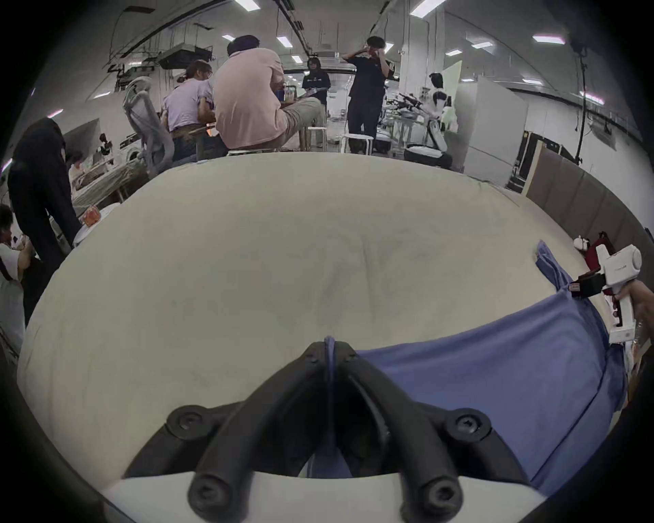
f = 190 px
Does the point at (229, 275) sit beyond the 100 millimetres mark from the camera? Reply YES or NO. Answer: YES
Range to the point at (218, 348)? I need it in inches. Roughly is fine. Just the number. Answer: 5
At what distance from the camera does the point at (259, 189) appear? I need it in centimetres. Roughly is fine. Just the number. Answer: 38
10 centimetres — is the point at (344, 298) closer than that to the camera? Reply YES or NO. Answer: NO
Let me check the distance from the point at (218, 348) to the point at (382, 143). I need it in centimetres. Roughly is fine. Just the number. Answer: 367
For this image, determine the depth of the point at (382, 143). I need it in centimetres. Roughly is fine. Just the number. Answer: 292
